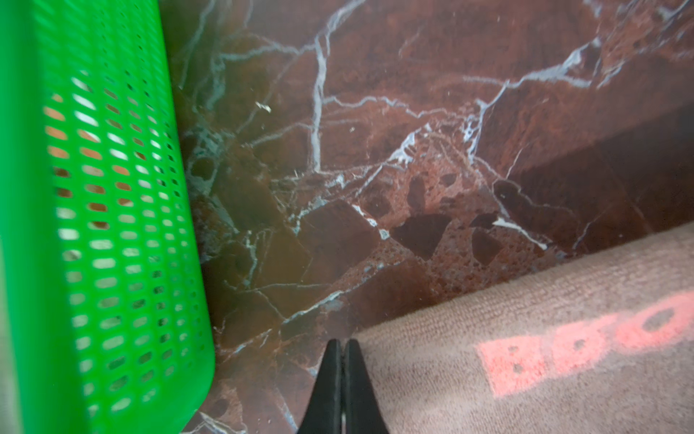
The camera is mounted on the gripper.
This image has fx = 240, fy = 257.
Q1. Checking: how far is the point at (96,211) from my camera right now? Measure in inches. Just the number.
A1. 3.9

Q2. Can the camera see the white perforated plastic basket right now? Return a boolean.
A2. false

